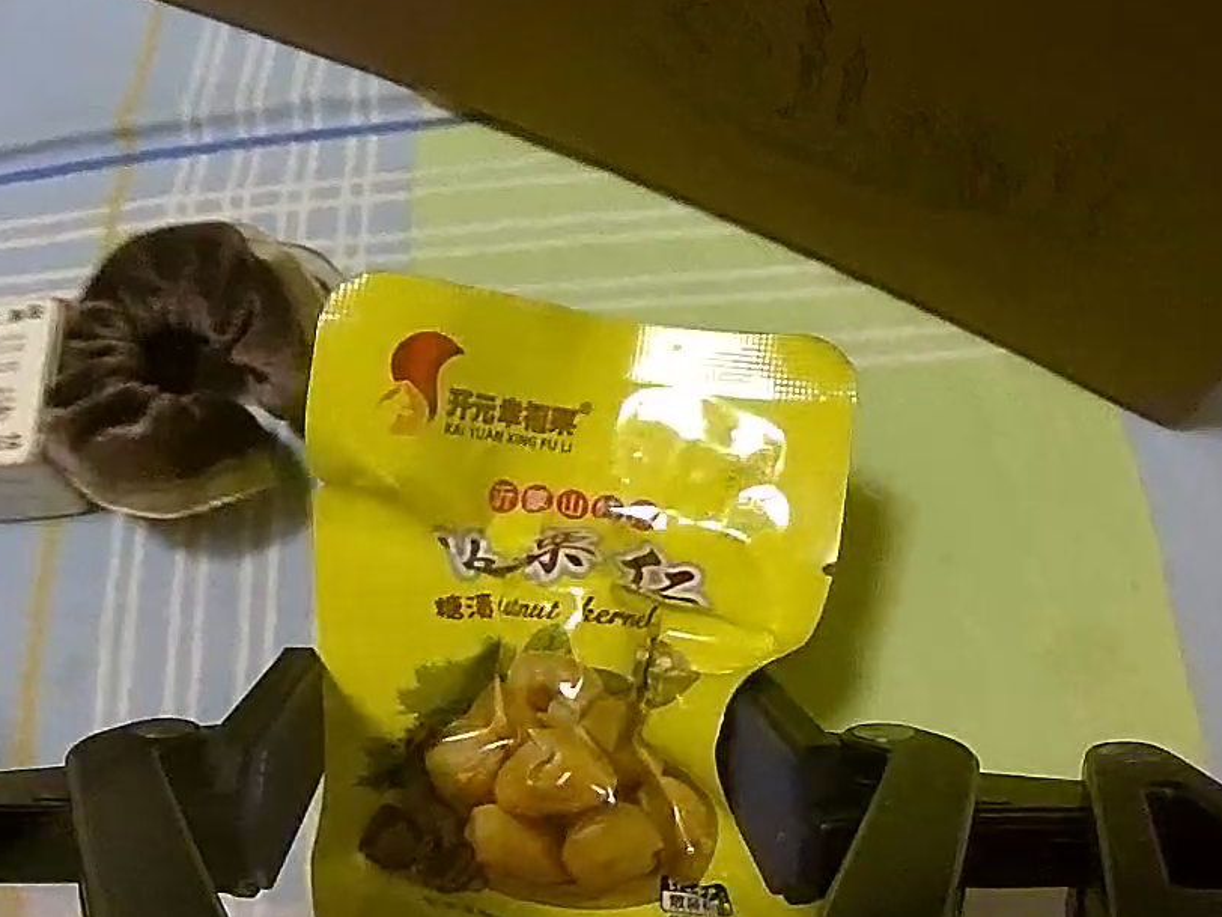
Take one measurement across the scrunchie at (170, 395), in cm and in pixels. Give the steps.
Physical size ≈ 5.9 cm
Opposite edges: (147, 520), (221, 220)
Size in the image = √((221 − 147)² + (520 − 220)²) = 309 px
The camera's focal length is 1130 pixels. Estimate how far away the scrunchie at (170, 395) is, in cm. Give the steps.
Distance = focal length × physical size / size in the image = 1130 × 5.9 / 309 = 21.6 cm
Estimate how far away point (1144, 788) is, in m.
0.077
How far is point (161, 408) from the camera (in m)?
0.200
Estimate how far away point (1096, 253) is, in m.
0.182
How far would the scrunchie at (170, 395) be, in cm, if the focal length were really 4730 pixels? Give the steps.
Distance = focal length × physical size / size in the image = 4730 × 5.9 / 309 = 90.3 cm
